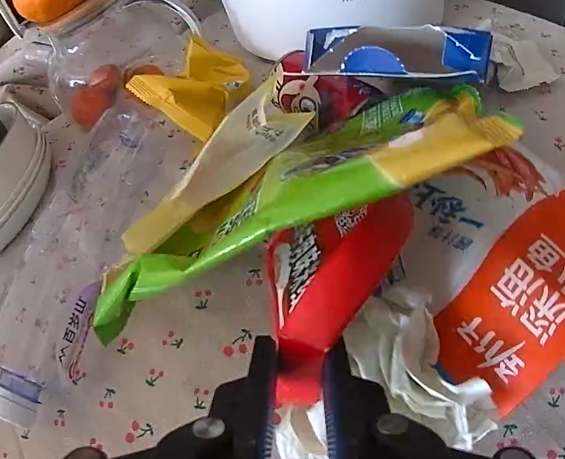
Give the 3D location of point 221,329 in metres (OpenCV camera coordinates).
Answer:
(-0.034, 0.055, 0.218)

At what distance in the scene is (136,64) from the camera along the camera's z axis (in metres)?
0.34

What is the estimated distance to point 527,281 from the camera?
0.13 m

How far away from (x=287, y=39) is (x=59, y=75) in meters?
0.20

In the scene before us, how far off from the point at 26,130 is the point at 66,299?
0.636 feet

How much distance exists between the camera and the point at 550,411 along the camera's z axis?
0.15 m

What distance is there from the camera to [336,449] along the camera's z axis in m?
0.07

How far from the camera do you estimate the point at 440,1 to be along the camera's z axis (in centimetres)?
31.1

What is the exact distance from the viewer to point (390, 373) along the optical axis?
5.02 inches

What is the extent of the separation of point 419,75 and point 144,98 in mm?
200

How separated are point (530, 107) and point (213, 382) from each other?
0.29 metres

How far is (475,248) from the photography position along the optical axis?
14.5 centimetres

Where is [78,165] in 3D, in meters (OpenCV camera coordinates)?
(-0.143, -0.046, 0.257)

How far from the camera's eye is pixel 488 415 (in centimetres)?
12.4

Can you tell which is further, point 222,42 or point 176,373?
point 222,42

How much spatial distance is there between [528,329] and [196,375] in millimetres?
164

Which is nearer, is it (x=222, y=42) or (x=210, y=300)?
(x=210, y=300)

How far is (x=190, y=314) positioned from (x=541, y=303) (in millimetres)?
182

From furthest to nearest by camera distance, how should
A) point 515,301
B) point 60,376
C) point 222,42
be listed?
point 222,42 > point 60,376 > point 515,301

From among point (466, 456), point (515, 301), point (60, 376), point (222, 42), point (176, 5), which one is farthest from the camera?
point (222, 42)

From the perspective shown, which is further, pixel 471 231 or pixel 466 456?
pixel 471 231

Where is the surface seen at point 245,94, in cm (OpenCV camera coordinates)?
(-3.0, -10.9, 31.6)

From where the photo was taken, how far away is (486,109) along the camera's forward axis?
0.27m
